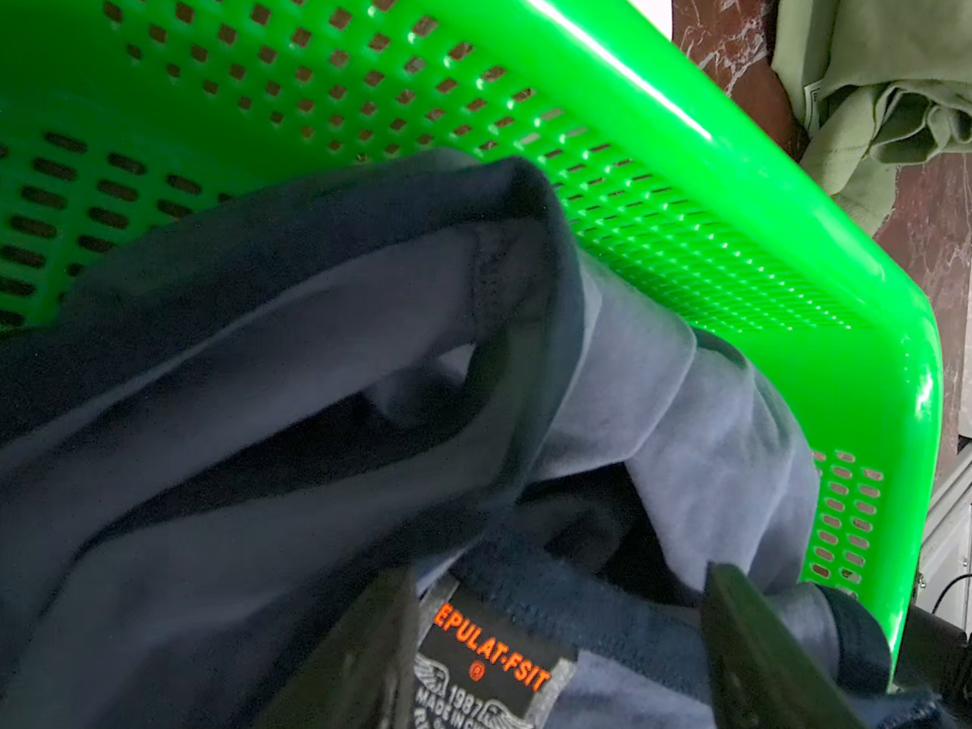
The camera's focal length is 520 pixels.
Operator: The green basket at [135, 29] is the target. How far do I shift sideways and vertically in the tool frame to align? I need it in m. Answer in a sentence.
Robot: The sideways and vertical offset from the gripper's axis to the green basket at [135, 29] is 0.084 m left and 0.087 m up.
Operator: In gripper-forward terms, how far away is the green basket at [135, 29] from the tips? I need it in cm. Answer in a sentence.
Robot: The green basket at [135, 29] lies ahead of the gripper tips, along the gripper axis, by 5.2 cm.
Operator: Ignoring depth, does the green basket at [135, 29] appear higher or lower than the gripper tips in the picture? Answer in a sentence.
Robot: The green basket at [135, 29] is higher in the picture.
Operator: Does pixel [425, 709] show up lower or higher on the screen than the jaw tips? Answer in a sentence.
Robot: In the picture, pixel [425, 709] appears lower than the jaw tips.
